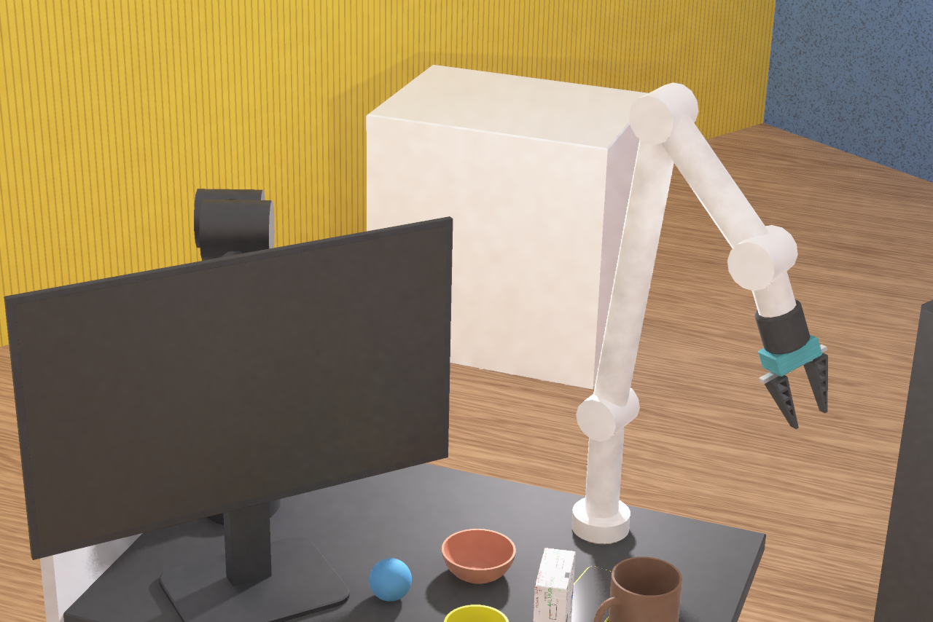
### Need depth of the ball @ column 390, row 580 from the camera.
7.3 ft

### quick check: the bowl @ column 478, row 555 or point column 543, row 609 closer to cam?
Point column 543, row 609

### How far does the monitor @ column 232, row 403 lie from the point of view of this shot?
7.0 ft

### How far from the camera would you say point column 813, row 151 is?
20.1 ft

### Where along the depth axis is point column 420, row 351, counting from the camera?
7.4 ft

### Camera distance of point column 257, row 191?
8.2 ft

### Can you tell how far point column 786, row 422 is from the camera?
14.1 ft

